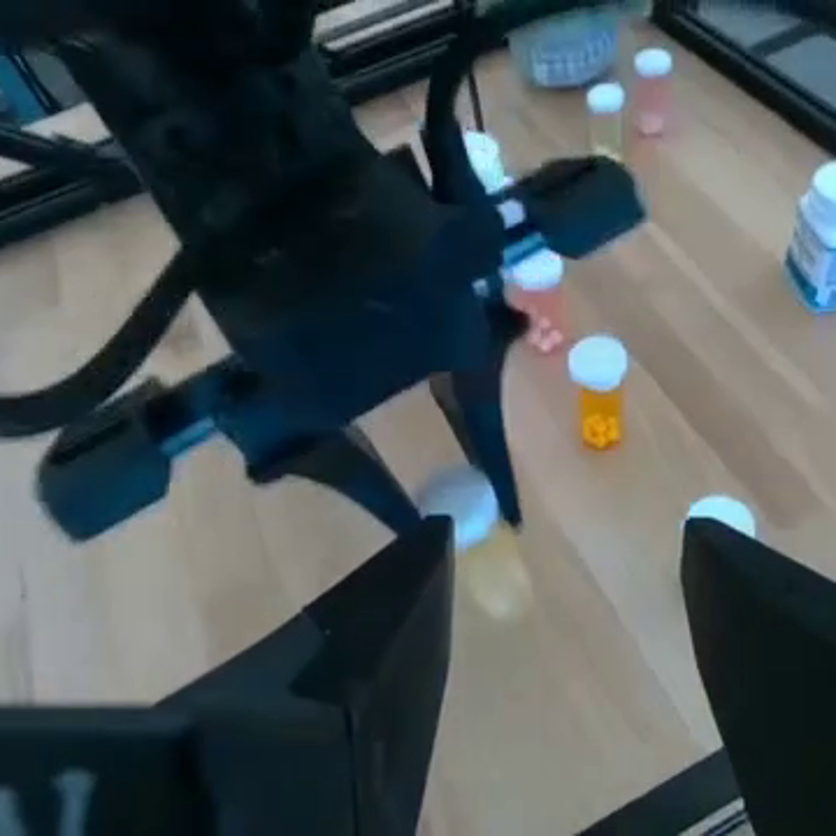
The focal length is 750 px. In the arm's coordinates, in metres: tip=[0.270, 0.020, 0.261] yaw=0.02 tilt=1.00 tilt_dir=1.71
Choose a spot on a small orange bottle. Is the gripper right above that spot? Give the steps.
Small orange bottle: at (600, 356)
Going straight down, the gripper lands at: (638, 801)
Gap right in the image ≈ 0.004 m
Gap up in the image ≈ 0.177 m
Image right, in the arm's axes = (cos(yaw), sin(yaw)) = (cos(0.02), sin(0.02)) = (1.000, 0.020)
Image up, in the arm's axes = (-sin(yaw), cos(yaw)) = (-0.020, 1.000)
Move = gap right × image right + gap up × image up = 0.004 × (1.000, 0.020) + 0.177 × (-0.020, 1.000) = (0.000, 0.177) m
New position = tip + move = (0.270, 0.020) + (0.000, 0.177) = (0.270, 0.197) m
Length of the move = √(0.000² + 0.177²) = 0.177 m
Lined up (within 0.02 m)? 0.177 ≥ 0.02, so no
